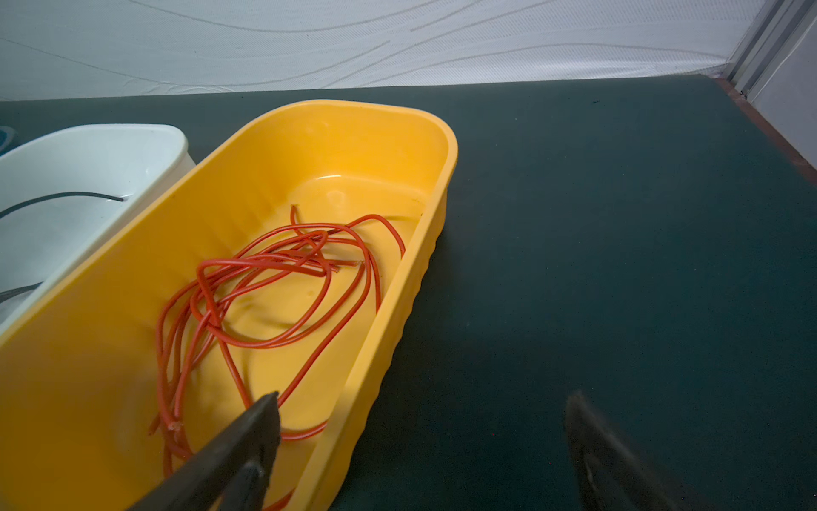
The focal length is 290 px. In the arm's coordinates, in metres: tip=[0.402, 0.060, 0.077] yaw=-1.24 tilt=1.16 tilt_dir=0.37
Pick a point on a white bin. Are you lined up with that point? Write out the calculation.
White bin: at (120, 160)
Going straight down, the gripper lands at: (431, 440)
Offset right in the image: about -0.266 m
Offset up in the image: about 0.194 m
Image right, in the arm's axes = (cos(yaw), sin(yaw)) = (cos(-1.24), sin(-1.24)) = (0.325, -0.946)
Image up, in the arm's axes = (-sin(yaw), cos(yaw)) = (0.946, 0.325)
Move = offset right * image right + offset up * image up = -0.266 * (0.325, -0.946) + 0.194 * (0.946, 0.325) = (0.097, 0.315) m
Target = tip + move = (0.402, 0.060) + (0.097, 0.315) = (0.499, 0.375) m
Length of the move = sqrt(0.097^2 + 0.315^2) = 0.330 m
Lined up (within 0.02 m)? 0.330 >= 0.02, so no
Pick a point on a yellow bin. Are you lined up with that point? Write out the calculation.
Yellow bin: at (341, 158)
Going straight down, the gripper lands at: (431, 440)
Offset right in the image: about -0.066 m
Offset up in the image: about 0.178 m
Image right, in the arm's axes = (cos(yaw), sin(yaw)) = (cos(-1.24), sin(-1.24)) = (0.325, -0.946)
Image up, in the arm's axes = (-sin(yaw), cos(yaw)) = (0.946, 0.325)
Move = offset right * image right + offset up * image up = -0.066 * (0.325, -0.946) + 0.178 * (0.946, 0.325) = (0.147, 0.120) m
Target = tip + move = (0.402, 0.060) + (0.147, 0.120) = (0.549, 0.180) m
Length of the move = sqrt(0.147^2 + 0.120^2) = 0.190 m
Lined up (within 0.02 m)? 0.190 >= 0.02, so no
